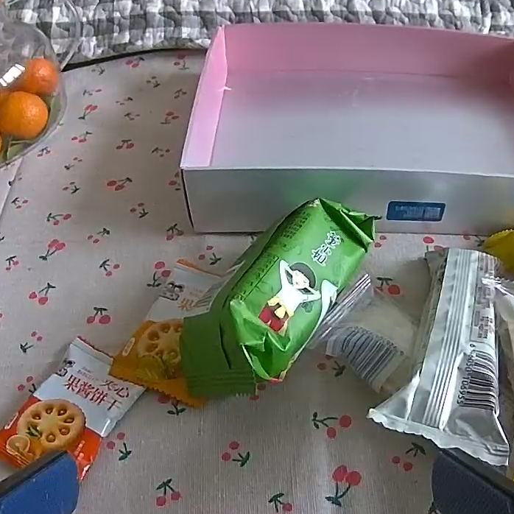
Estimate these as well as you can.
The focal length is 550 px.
Operator: Along whichever side is longest, how long is the green pack? Use a full sentence.
Robot: The estimate for the length of the green pack is 106 mm.
Operator: The green pack — how wide is it in reality? Use a full sentence.
Robot: Width-wise, the green pack comes in at 41 mm.
Operator: Any idea how far the orange-and-white biscuit packet at (81, 402) is from the green pack at (261, 319)? Use a full sentence.
Robot: The 3D distance between the orange-and-white biscuit packet at (81, 402) and the green pack at (261, 319) comes to 94 mm.
Operator: From this vantage point, how far off is the pink-lined box? Use a full sentence.
Robot: Relative to the camera, the pink-lined box sits at a depth of 357 mm.
